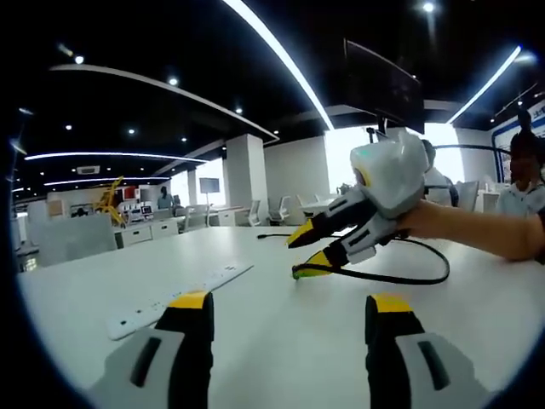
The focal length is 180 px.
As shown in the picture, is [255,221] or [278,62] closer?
[278,62]

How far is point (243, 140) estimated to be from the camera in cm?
417.8

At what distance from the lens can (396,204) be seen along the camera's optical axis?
0.504ft

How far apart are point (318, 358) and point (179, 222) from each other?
2.65m

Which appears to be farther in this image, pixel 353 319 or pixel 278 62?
pixel 278 62

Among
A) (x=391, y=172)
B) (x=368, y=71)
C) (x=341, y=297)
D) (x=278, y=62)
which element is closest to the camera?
(x=391, y=172)

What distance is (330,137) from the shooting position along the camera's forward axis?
444.6 cm

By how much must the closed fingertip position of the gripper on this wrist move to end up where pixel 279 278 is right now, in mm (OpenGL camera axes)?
(-9, -65, -162)

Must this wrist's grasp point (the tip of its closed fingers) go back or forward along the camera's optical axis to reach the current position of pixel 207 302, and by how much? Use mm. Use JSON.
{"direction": "back", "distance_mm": 36}

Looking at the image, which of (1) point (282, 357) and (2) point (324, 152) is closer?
(1) point (282, 357)

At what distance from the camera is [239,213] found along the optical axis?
349.3 cm

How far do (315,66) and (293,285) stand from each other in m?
3.02

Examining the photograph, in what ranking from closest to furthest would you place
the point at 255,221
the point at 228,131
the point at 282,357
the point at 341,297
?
the point at 282,357, the point at 341,297, the point at 255,221, the point at 228,131

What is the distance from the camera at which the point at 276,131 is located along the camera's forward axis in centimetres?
459.4

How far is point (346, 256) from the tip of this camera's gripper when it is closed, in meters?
0.10

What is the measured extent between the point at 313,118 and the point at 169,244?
4312 millimetres

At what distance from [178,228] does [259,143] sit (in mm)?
3204

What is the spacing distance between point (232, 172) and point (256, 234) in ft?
13.53

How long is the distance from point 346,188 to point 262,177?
2393 mm

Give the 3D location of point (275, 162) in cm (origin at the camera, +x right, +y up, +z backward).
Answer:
(-33.5, 144.5, -538.2)

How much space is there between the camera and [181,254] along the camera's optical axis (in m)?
0.45

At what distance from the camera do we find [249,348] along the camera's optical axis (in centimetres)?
12.7

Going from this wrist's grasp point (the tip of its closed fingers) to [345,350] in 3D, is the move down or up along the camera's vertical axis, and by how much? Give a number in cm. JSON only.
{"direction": "down", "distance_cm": 7.1}

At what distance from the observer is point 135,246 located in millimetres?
546

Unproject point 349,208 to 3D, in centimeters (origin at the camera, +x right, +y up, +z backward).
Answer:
(8.3, 0.2, -22.7)

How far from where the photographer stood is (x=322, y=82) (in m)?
2.54

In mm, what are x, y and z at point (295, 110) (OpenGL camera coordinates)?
(211, 2211, -3578)
